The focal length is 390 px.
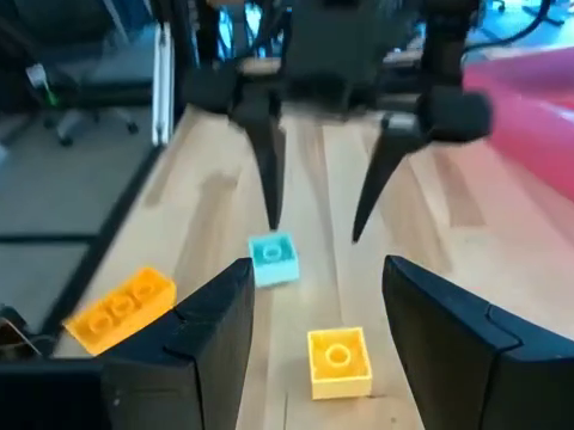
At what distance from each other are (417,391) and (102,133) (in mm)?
561

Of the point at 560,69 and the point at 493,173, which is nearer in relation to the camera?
the point at 493,173

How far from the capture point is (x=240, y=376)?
0.089 metres

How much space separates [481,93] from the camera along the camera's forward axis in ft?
0.715

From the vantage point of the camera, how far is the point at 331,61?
18.0cm

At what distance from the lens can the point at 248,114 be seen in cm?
23.5

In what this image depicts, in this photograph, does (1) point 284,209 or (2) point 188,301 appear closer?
(2) point 188,301

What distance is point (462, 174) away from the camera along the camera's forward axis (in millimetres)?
381

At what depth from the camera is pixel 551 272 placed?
278mm

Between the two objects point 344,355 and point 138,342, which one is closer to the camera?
point 138,342

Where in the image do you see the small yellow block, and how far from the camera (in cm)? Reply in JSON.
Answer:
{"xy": [336, 357], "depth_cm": 21.7}

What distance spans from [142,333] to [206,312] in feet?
0.040

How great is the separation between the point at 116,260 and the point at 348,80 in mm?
235

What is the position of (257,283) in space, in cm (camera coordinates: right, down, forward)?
(-2.1, 4.9, 27.7)

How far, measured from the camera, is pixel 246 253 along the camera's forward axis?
0.313 metres

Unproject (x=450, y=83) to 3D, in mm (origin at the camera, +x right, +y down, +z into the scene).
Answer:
(218, -177, 520)

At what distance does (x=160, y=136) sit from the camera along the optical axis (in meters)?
0.473

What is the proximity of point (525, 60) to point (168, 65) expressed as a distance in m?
0.429
